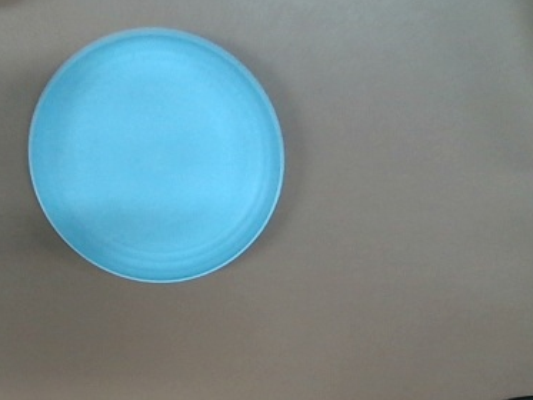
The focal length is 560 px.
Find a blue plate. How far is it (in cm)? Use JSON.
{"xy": [155, 153], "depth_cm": 44.8}
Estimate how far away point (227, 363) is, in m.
0.527
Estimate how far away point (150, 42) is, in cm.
41.4
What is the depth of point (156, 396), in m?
0.544
